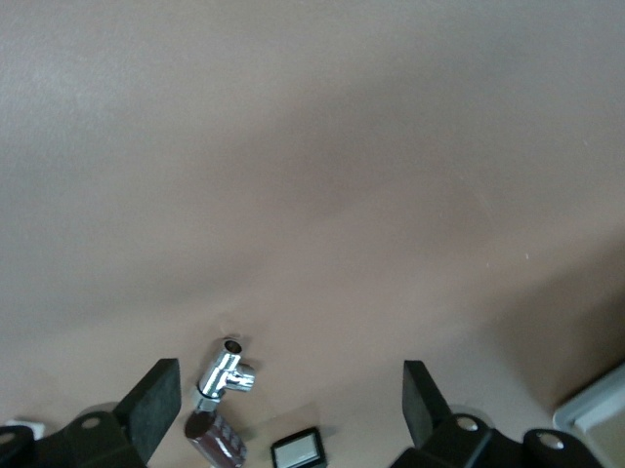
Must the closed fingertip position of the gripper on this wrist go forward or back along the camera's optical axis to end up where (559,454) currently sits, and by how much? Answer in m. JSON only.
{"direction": "back", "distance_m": 0.074}

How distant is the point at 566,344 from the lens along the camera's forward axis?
379 mm

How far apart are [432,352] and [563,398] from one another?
0.664 ft

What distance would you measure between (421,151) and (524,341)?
0.768ft

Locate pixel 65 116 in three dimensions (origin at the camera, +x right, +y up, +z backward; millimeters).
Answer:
(-137, 67, -206)

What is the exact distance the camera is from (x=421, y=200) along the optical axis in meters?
0.27

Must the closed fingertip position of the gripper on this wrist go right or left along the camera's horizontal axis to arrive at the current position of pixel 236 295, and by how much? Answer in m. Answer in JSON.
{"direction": "left", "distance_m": 0.048}

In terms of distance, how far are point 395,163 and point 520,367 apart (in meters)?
0.27

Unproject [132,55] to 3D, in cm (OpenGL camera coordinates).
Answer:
(-9.7, 9.7, -19.9)

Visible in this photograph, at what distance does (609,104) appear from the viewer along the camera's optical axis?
0.865 ft

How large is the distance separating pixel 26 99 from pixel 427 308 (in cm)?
30.7

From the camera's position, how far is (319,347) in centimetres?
31.9

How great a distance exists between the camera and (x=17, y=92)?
0.646ft

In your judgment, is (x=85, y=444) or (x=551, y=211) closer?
(x=85, y=444)

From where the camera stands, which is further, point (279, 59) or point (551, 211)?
point (551, 211)

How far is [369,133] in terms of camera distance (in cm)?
24.2

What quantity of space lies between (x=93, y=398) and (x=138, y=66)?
0.26 m

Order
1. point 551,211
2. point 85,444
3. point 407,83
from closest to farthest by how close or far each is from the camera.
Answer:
1. point 85,444
2. point 407,83
3. point 551,211

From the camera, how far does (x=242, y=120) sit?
0.22 metres

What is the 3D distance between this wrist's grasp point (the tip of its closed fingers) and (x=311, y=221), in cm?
12.3

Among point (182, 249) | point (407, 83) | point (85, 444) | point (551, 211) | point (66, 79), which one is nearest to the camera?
point (85, 444)

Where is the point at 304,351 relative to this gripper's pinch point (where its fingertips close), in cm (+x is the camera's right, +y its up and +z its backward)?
(0.1, -3.3, -15.3)

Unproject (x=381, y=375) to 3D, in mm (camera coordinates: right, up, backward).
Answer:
(61, -127, -349)

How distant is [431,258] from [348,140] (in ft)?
0.39

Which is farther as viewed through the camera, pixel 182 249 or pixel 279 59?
pixel 182 249

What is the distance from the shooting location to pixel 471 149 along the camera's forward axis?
260mm

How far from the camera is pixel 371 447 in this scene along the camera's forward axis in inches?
15.67
